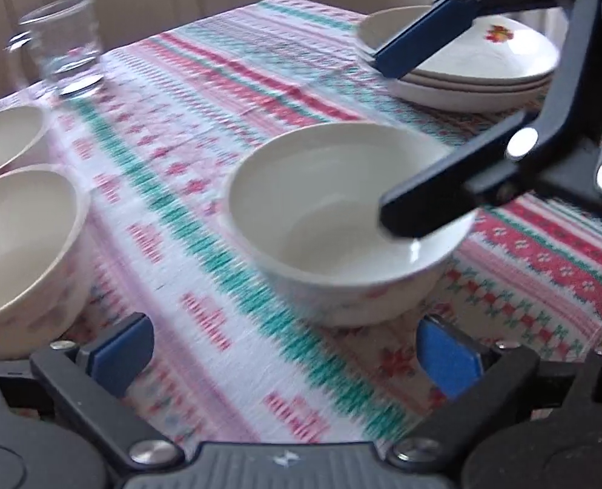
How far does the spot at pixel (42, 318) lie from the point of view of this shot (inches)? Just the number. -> 6.7
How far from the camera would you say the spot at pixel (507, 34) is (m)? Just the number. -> 0.368
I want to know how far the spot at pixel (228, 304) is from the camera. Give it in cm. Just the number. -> 21.4
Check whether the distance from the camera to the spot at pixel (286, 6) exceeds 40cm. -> yes
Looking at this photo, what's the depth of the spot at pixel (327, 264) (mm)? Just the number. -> 220
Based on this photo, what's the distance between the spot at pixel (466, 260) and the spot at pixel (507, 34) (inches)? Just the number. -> 11.0
